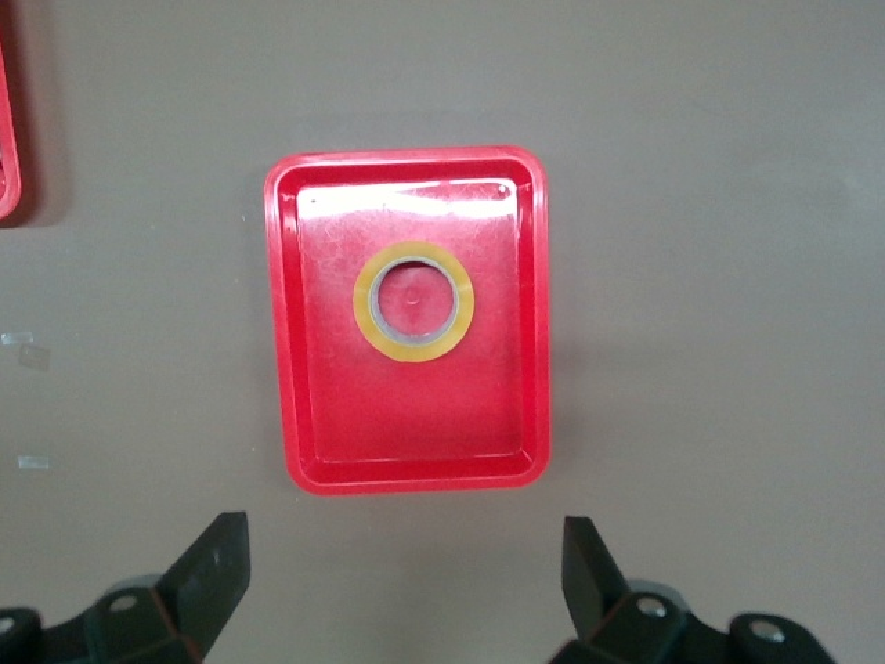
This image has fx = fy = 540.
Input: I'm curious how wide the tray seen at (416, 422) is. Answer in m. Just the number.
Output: 0.264
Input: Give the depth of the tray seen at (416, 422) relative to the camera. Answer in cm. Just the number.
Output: 55.8
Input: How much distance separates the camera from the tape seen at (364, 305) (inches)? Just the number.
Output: 19.3
